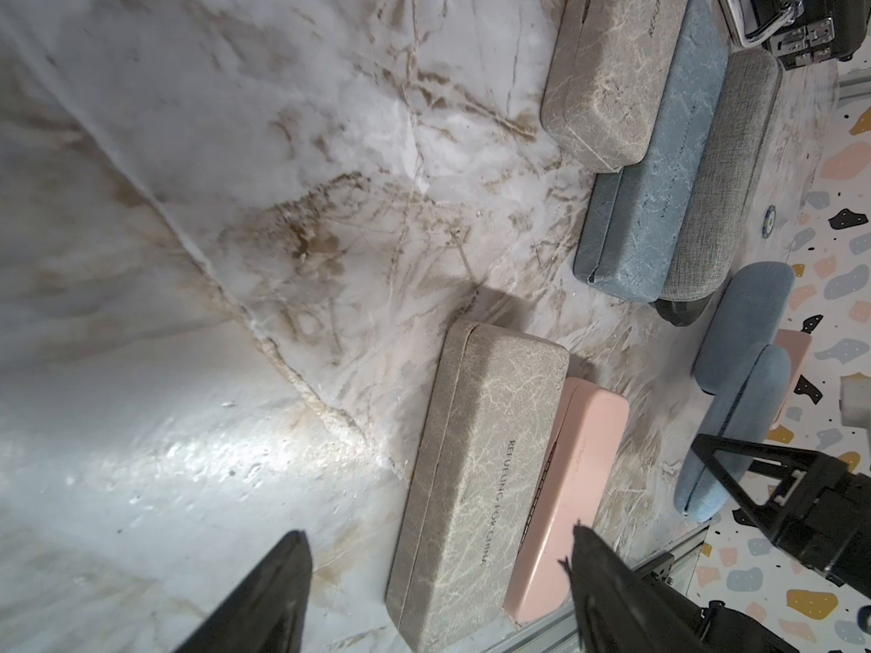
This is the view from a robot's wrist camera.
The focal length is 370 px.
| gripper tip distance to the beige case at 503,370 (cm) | 8.9 |
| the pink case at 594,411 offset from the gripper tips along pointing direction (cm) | 13.3 |
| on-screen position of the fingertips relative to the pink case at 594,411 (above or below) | below |
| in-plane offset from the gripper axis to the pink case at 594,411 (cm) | 10.2 to the right; 6.1 down |
